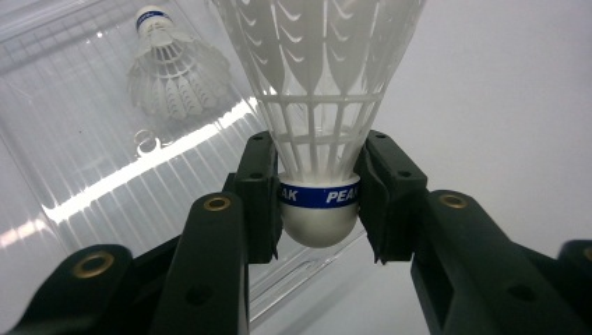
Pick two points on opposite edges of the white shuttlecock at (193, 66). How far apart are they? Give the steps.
True span ~ 6.6 cm
Edges: (135, 59), (227, 70)
Span in the image = sqrt((227 - 135)**2 + (70 - 59)**2) = 93 px
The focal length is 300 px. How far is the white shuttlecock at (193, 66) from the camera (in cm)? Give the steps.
Distance = focal length * true span / span in the image = 300 * 6.6 / 93 = 21.3 cm
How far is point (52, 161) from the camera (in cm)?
20.2
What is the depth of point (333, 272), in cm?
20.8
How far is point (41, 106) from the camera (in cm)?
21.2
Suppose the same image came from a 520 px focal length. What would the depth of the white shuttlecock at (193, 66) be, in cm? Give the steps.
Distance = focal length * true span / span in the image = 520 * 6.6 / 93 = 36.9 cm
